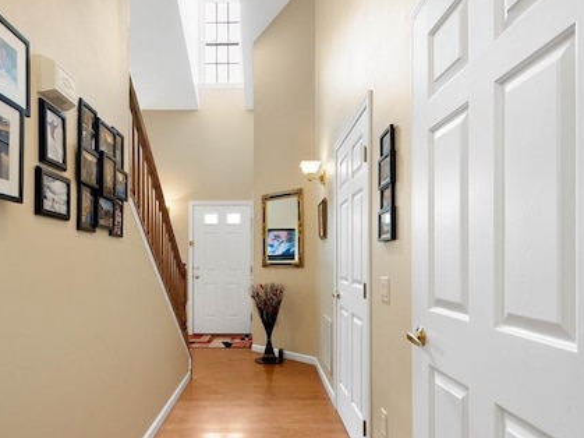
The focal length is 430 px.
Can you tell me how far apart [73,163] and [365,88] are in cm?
163

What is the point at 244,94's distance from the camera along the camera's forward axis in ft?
21.3

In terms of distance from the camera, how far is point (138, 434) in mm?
2323

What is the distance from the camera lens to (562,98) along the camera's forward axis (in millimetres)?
851

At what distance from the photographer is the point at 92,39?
195 centimetres

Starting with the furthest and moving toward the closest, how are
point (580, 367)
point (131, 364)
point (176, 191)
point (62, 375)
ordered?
point (176, 191)
point (131, 364)
point (62, 375)
point (580, 367)

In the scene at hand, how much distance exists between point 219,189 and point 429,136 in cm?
531

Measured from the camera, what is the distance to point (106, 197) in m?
1.97

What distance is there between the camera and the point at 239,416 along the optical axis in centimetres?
302

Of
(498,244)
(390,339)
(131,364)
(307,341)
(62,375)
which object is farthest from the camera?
(307,341)

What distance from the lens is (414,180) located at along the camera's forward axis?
1598 millimetres

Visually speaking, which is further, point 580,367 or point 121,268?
point 121,268

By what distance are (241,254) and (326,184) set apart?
2733 millimetres

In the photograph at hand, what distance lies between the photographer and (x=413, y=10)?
1.68 m

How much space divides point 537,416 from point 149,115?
6.64 m

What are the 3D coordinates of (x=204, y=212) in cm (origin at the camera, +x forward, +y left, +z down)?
(647, 135, -9)

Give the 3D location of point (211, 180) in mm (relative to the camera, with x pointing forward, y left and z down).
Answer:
(6538, 1253, -577)

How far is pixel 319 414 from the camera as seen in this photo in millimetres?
3122

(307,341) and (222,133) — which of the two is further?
(222,133)

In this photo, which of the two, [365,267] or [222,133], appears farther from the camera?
[222,133]

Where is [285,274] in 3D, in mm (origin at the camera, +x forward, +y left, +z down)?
(5109, 94, 670)

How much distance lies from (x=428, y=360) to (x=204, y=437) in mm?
1844

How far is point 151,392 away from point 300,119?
340 cm
